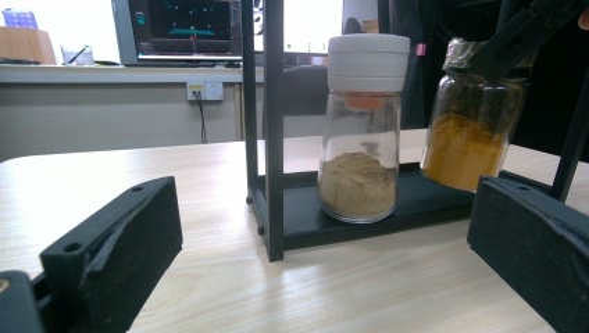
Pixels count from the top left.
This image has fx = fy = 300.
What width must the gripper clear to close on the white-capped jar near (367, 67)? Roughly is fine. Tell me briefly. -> Around 6 cm, I'd say.
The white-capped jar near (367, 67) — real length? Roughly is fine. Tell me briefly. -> Maybe 15 cm.
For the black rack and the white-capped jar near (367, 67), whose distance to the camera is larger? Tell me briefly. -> The black rack, I'd say.
